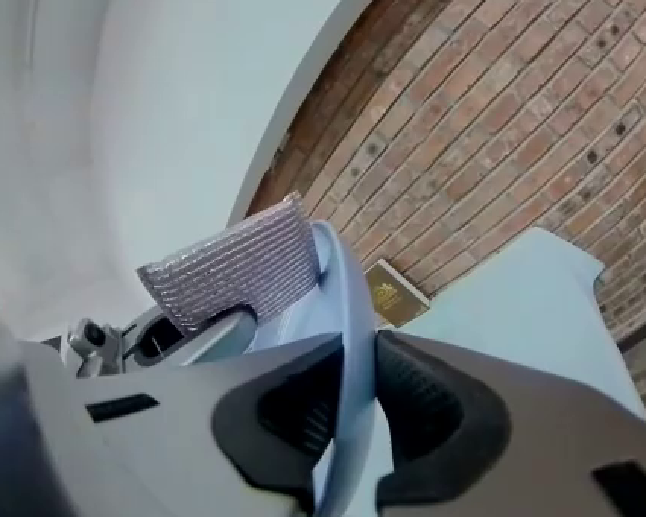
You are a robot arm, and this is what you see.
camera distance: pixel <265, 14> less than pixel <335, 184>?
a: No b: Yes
b
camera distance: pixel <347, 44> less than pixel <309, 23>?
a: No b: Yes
a
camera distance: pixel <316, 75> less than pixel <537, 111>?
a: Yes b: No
b
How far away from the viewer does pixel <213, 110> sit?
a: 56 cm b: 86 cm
a
